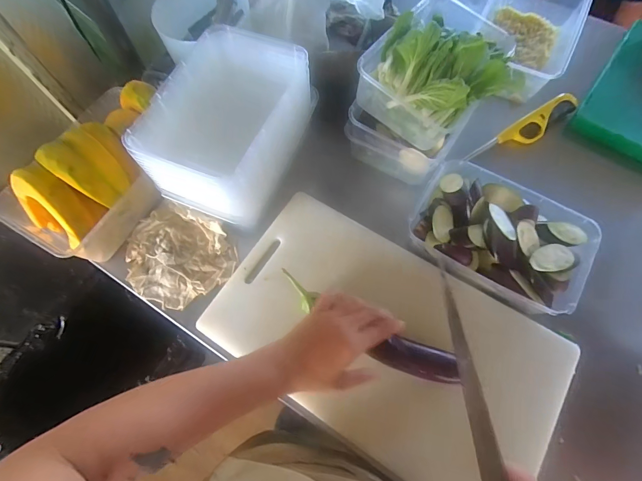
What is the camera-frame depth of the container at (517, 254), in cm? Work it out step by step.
Edge pixels: (422, 197), (586, 280)
Actual size across the view ≈ 24.9 cm
Size in pixels = √((586 − 422)² + (280 − 197)²) = 184 px
Focal length ≈ 350 px
Depth = focal length × actual size ÷ size in pixels = 350 × 24.9 ÷ 184 = 47.4 cm
